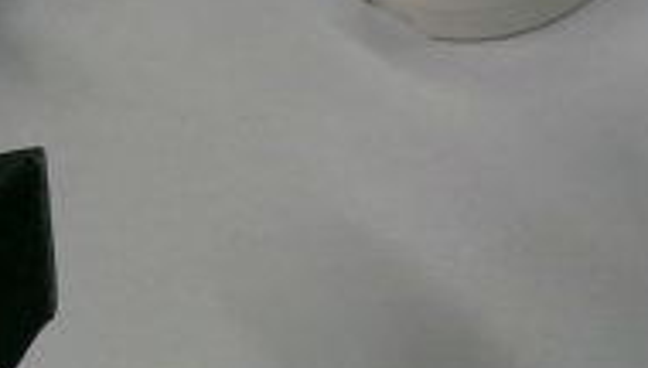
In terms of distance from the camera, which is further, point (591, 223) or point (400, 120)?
point (400, 120)

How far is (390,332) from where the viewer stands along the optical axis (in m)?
0.20

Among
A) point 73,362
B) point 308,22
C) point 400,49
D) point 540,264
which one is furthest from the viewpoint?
point 308,22

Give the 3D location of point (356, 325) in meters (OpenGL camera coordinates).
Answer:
(0.009, -0.037, -0.198)

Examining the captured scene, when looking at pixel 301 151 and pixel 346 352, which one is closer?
pixel 346 352

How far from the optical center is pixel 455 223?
20.4 cm

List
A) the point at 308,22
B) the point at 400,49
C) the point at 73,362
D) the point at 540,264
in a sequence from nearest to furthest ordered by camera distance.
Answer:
the point at 540,264
the point at 73,362
the point at 400,49
the point at 308,22

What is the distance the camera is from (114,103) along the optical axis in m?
0.27

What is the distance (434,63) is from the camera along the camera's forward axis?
0.23 meters

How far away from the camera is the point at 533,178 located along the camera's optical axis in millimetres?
203

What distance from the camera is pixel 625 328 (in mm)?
176

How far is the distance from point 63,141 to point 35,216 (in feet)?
0.64

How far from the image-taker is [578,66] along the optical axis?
21.7 centimetres

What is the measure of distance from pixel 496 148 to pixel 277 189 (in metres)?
0.07

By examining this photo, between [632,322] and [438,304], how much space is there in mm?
46

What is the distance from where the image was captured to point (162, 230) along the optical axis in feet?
0.77

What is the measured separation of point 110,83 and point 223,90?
51 millimetres

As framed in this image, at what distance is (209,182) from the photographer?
0.24 m

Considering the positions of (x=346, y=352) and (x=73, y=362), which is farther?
(x=73, y=362)

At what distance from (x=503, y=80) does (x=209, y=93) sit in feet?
0.34

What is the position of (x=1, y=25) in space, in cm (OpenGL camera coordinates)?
(-14.3, 7.0, -32.4)

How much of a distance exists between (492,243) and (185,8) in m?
0.16

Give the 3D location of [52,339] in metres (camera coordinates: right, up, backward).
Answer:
(-0.081, -0.046, -0.228)
